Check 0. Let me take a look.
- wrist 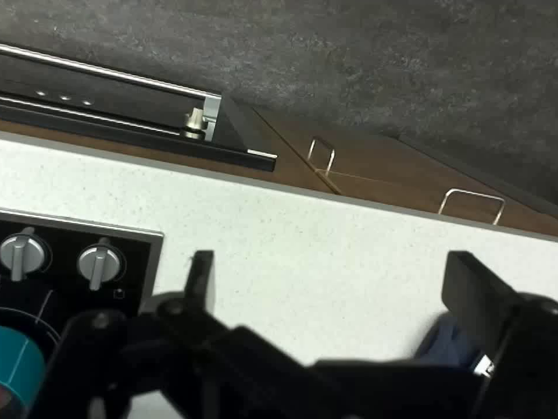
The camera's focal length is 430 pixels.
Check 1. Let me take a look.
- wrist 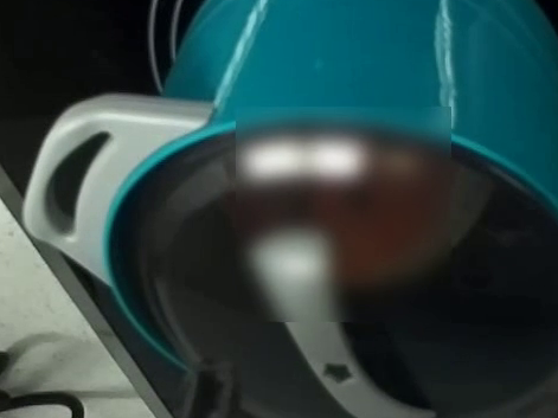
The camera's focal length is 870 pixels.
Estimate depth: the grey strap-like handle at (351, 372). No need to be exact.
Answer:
~0.20m
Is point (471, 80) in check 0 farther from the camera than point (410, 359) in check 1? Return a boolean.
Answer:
true
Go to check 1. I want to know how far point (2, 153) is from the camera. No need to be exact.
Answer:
~0.31m
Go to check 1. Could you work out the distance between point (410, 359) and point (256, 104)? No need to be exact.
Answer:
~0.07m
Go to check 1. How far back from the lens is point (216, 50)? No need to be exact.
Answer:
~0.19m
